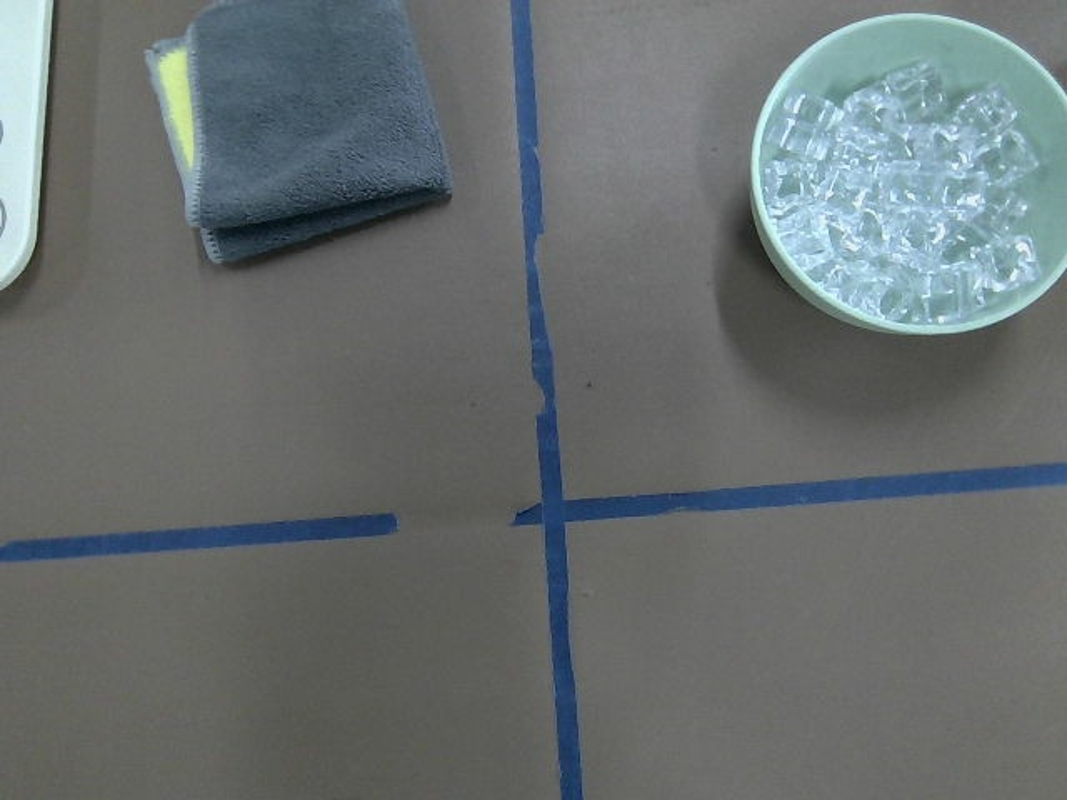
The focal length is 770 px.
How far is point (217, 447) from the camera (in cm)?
36.3
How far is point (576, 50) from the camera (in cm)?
38.3
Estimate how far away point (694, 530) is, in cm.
34.9
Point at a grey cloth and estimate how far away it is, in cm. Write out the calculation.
Location: (312, 107)
Endpoints: (195, 141), (424, 75)
Apparent size = √((424 - 195)² + (141 - 75)²) = 238 px
Physical size ≈ 11.4 cm
Distance from the camera = focal length · physical size / apparent size = 770 · 11.4 / 238 = 36.9 cm
